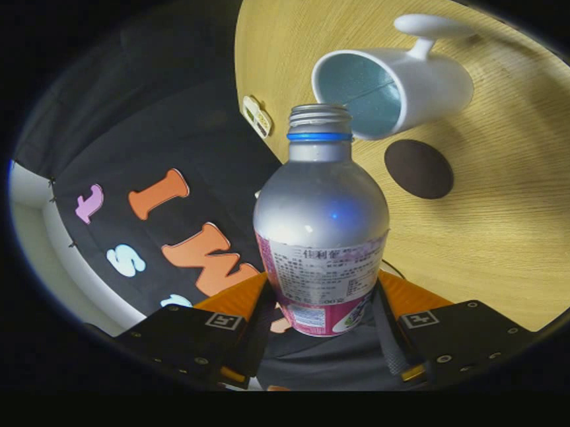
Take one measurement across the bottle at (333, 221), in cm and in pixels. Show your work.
Real size ≈ 5.7 cm
Opposite edges: (256, 204), (386, 234)
Size in pixels = √((386 - 256)² + (234 - 204)²) = 133 px
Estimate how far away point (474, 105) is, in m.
0.117
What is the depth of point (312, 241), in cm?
7.7
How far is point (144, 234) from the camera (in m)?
0.545
